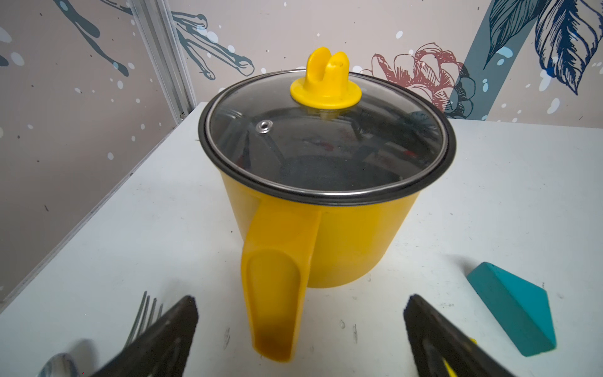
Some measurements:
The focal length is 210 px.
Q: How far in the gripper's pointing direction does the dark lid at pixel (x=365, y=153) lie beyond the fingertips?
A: around 4.3 centimeters
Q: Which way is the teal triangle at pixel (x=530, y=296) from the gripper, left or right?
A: right
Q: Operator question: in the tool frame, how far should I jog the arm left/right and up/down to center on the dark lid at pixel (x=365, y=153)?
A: right by 3.4 centimeters, up by 5.2 centimeters
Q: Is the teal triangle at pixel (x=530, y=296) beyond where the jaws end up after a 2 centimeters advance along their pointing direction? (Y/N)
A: Y
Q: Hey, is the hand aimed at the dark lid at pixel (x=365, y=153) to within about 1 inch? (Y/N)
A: N
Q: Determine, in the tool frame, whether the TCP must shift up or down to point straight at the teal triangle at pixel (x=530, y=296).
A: down
